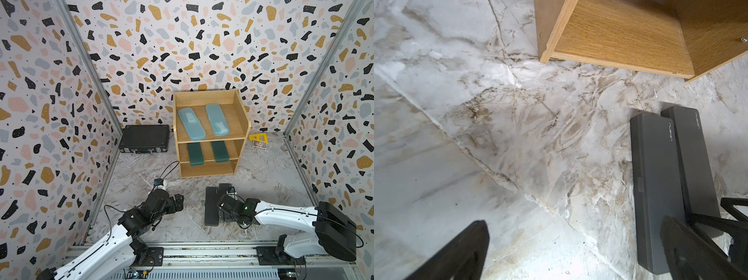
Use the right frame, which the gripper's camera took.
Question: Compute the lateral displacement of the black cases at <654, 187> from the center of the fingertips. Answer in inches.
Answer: 4.3 inches right.

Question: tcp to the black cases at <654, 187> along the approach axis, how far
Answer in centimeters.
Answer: Estimated 12.2 centimeters.

